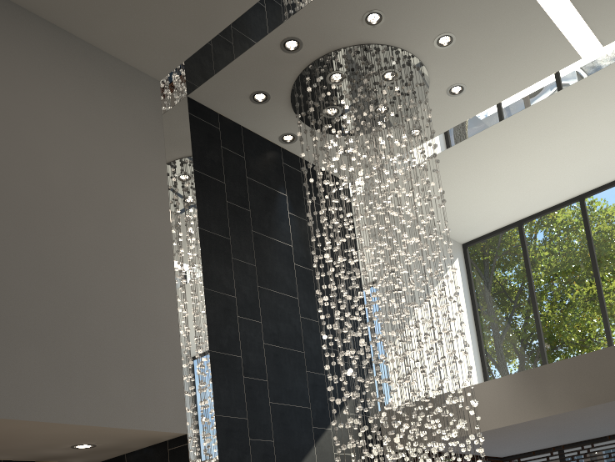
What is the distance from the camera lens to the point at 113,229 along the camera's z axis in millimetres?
5818

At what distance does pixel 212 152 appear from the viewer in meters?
7.07

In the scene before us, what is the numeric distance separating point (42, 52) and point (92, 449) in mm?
3008

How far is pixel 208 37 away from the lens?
6500mm

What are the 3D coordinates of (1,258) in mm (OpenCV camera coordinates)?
(-2019, 201, 4999)

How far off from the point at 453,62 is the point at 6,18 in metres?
3.66

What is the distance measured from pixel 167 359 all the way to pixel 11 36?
2.54m

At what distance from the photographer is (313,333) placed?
7.19 meters

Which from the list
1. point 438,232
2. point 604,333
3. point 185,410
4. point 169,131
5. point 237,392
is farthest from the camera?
point 438,232

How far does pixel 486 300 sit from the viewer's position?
10013mm

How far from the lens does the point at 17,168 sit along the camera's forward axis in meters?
5.41

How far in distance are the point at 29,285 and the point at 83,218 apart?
773 mm

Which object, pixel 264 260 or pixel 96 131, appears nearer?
pixel 96 131

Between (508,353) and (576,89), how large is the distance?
3.55 meters

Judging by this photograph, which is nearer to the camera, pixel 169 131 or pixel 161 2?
pixel 161 2

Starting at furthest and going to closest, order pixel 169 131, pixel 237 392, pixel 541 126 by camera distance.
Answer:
pixel 541 126 → pixel 169 131 → pixel 237 392

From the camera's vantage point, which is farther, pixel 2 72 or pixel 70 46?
pixel 70 46

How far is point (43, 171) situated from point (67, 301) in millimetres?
966

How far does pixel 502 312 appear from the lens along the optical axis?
32.1 ft

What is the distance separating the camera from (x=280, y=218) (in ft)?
24.5

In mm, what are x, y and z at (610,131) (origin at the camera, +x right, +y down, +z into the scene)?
(3334, -1072, 8282)

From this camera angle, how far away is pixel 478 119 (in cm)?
785

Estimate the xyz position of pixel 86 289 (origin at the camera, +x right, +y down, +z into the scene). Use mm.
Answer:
(-1603, 432, 5391)
